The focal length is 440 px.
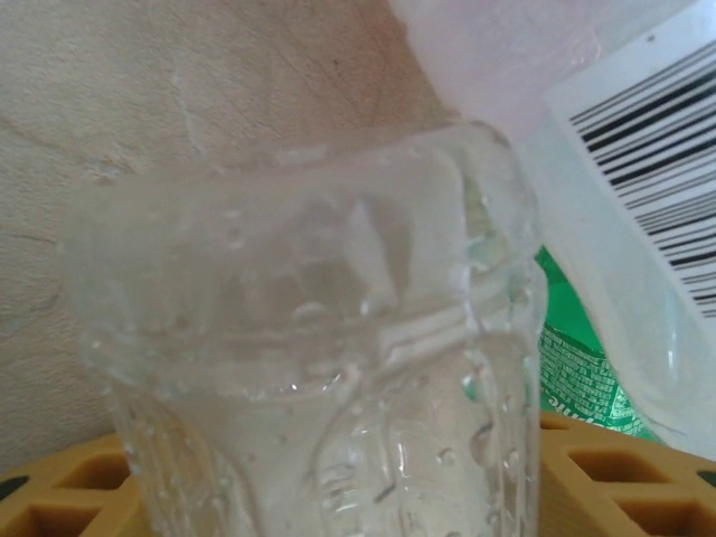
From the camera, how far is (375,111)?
0.099 metres

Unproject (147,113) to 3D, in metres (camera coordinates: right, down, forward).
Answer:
(-0.036, -0.026, 0.075)

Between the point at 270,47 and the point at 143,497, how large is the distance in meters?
0.080

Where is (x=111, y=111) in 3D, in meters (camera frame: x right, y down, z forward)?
(-0.041, -0.026, 0.072)

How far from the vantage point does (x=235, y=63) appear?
81 millimetres

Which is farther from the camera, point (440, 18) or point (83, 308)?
point (440, 18)

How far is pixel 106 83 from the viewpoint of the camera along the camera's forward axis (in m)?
0.071

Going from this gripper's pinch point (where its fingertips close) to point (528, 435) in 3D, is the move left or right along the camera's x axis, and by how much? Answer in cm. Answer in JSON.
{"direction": "right", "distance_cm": 2.8}

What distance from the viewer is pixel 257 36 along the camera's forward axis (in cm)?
8.2

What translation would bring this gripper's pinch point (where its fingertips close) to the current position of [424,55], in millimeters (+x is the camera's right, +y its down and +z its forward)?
(16, -84, 9)

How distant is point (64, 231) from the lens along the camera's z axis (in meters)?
0.073

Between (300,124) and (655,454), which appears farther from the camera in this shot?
(300,124)

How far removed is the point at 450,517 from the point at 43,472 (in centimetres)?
6.3

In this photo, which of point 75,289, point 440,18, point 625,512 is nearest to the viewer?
point 625,512

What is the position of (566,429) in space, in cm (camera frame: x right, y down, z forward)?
(3.7, 2.9, 7.6)

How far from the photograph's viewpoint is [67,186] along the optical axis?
0.072 metres

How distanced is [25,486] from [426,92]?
108mm

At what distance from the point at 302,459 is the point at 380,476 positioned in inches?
0.44

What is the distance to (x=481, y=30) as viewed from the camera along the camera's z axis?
0.110m

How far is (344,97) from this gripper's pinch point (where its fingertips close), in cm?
7.1

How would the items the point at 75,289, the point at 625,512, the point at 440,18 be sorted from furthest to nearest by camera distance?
the point at 440,18 > the point at 75,289 > the point at 625,512

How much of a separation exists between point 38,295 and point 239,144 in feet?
0.144

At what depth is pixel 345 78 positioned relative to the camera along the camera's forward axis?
0.307 feet

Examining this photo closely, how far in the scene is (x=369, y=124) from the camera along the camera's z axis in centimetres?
9.9

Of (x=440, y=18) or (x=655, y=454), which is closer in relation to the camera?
(x=655, y=454)
